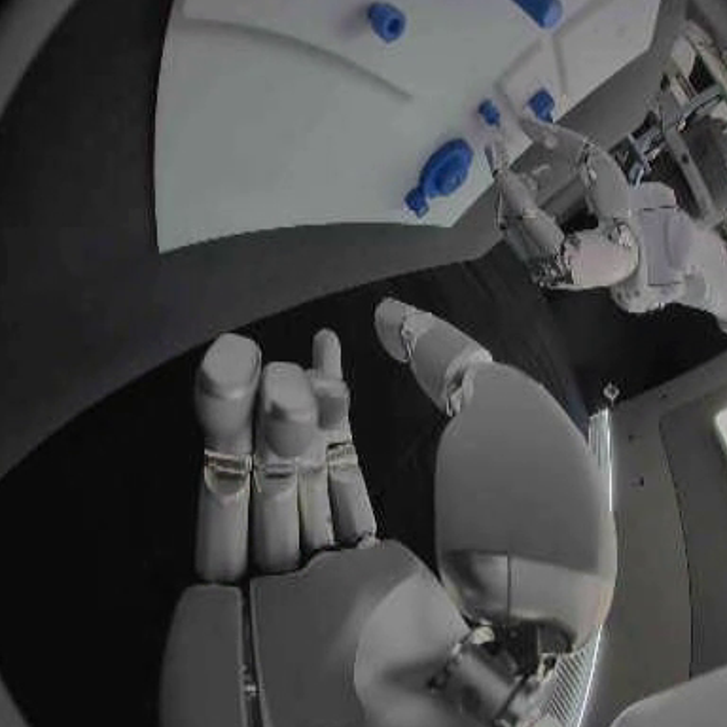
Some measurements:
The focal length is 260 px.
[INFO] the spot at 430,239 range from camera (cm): 42.7
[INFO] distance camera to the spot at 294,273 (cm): 27.3
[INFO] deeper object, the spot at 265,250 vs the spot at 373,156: spot at 265,250
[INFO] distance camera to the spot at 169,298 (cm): 17.0
